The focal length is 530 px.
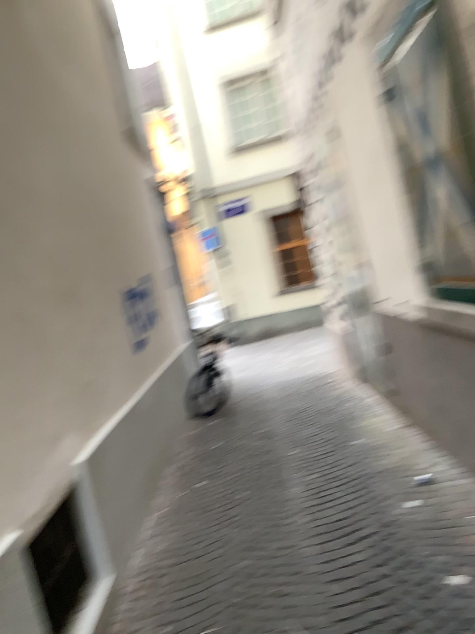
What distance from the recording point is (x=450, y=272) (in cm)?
288

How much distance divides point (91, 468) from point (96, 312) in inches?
49.2

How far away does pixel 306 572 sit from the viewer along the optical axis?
2.64 meters

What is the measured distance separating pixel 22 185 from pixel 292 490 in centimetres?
255

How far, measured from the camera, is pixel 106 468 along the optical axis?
2865 millimetres

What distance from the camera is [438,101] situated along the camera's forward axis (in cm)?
256

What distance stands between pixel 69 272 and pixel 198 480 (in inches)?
76.1

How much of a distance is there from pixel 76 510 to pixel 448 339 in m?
2.30

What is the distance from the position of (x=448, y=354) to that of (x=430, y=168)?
114cm

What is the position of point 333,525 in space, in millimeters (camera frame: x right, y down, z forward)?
(547, 1200, 3043)

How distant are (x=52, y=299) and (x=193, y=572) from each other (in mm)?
1611

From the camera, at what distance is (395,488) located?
3.30m

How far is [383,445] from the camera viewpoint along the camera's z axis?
406 centimetres

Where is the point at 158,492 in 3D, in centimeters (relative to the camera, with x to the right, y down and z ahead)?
(-59, 132, 394)

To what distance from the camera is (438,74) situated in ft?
8.21

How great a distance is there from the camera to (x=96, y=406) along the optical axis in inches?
123

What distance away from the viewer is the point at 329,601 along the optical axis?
7.80ft

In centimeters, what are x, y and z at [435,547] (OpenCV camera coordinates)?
(95, 112, 256)
